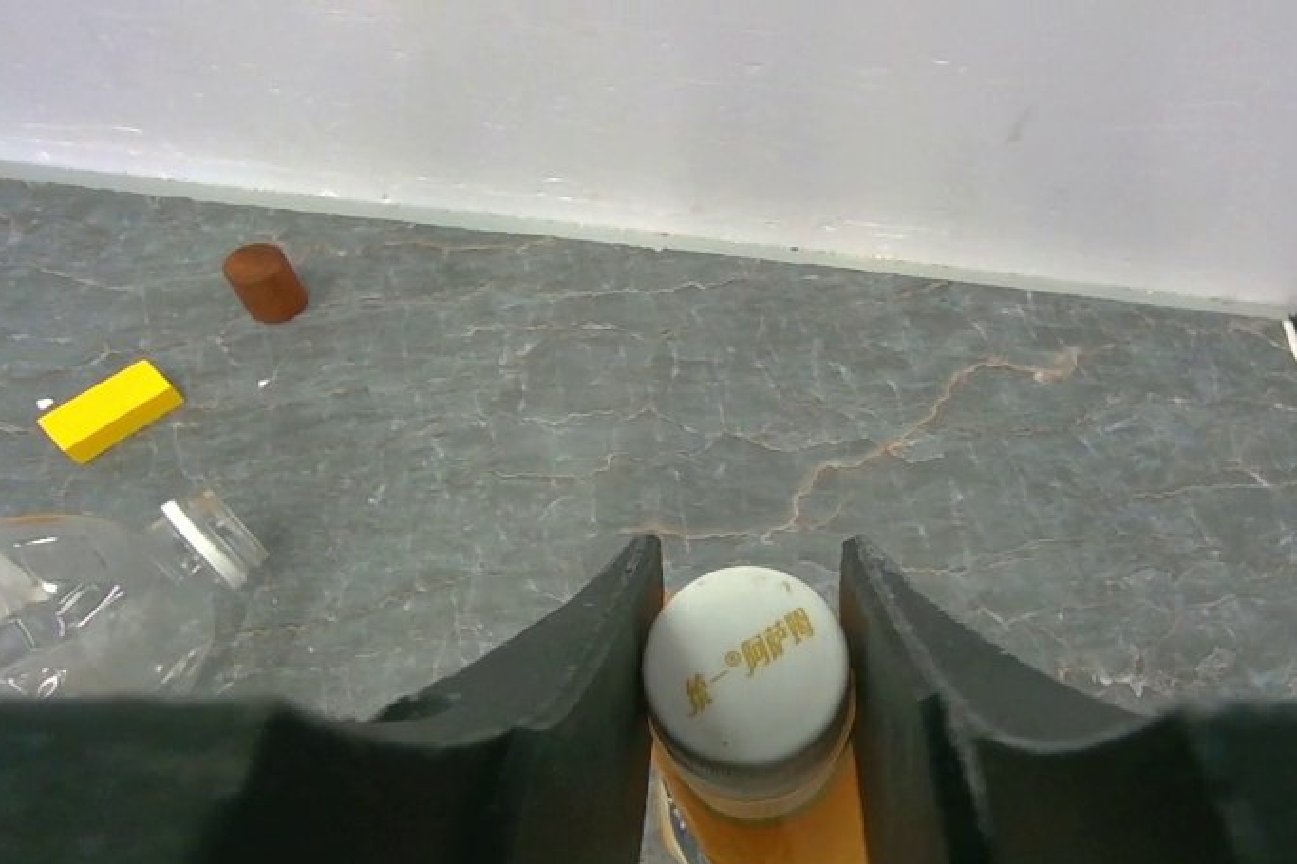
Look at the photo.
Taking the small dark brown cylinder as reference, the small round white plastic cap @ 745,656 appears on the right side in the photo.
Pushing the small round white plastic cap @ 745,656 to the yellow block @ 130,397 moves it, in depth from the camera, farther
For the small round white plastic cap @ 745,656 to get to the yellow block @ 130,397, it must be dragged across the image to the left.
